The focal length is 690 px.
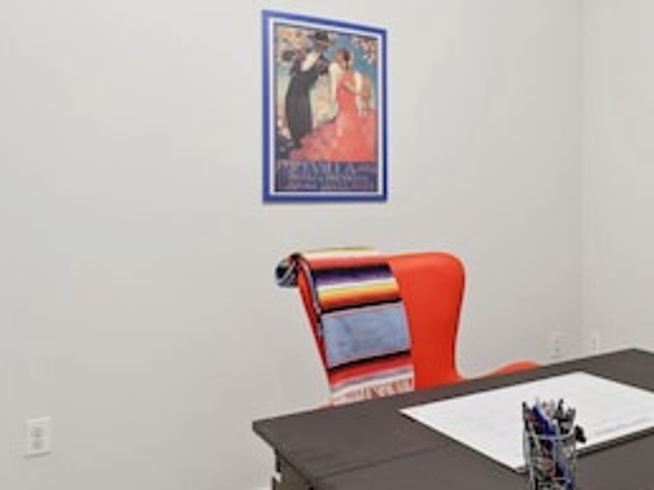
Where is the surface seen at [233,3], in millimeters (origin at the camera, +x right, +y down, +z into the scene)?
(-331, -928, 2695)

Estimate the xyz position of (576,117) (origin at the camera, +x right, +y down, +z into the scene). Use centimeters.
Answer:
(135, -69, 347)

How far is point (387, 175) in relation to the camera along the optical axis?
9.86 ft

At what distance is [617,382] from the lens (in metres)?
1.79

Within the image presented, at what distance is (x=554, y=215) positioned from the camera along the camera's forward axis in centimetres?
344

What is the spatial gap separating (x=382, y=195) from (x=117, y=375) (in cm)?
120

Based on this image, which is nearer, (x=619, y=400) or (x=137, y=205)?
(x=619, y=400)

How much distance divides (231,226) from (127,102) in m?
0.57

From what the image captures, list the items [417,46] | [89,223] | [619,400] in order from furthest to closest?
1. [417,46]
2. [89,223]
3. [619,400]

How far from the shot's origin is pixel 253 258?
2811mm

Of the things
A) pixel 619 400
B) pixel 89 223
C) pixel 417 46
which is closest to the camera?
pixel 619 400

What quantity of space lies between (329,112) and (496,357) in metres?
1.45

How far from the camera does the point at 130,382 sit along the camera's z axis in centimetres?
266

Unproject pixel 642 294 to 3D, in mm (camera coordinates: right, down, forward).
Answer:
(1549, 245, 3148)

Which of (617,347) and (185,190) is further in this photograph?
(617,347)

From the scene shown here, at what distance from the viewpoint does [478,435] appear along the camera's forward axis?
1.47 m

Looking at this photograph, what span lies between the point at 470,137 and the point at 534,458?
2247mm

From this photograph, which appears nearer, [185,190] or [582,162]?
[185,190]

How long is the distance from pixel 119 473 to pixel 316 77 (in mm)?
1611

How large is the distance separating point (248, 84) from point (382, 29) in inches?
25.7

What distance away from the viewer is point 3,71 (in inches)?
95.6

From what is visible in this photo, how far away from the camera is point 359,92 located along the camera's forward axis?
115 inches

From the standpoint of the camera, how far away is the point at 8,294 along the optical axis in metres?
2.49
